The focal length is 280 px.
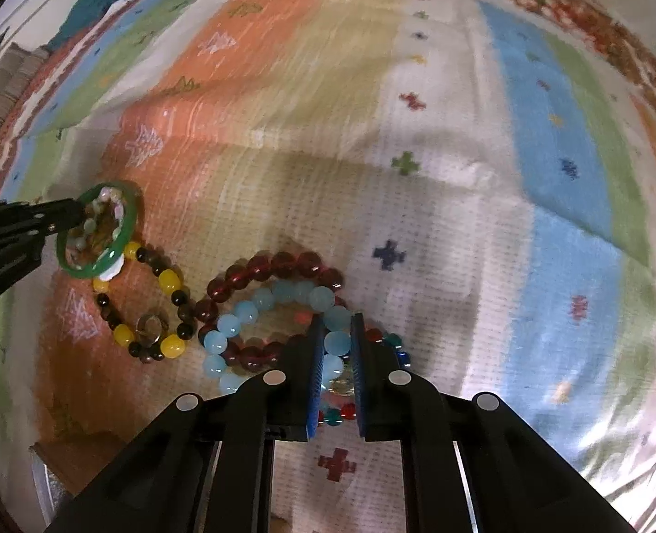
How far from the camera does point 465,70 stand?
18.0 cm

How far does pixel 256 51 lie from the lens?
189mm

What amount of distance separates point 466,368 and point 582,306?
0.105 meters

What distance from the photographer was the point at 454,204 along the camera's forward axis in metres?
0.149

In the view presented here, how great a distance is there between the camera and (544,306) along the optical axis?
0.135m

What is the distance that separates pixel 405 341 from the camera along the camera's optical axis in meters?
0.135

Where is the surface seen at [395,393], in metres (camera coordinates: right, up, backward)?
(0.018, -0.035, -0.071)

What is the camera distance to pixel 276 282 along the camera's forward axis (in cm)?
14.2

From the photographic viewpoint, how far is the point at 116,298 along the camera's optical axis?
0.144m

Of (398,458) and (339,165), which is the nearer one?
(398,458)

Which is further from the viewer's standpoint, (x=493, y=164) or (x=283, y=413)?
(x=493, y=164)

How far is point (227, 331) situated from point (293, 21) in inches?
11.02

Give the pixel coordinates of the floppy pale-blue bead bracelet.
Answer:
(250,313)

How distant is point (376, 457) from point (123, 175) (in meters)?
0.247

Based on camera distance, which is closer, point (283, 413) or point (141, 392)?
point (283, 413)

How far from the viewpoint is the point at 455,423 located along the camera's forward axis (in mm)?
61

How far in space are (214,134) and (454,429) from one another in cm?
20.4

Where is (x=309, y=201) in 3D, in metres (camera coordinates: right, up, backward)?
(-0.011, 0.036, -0.153)
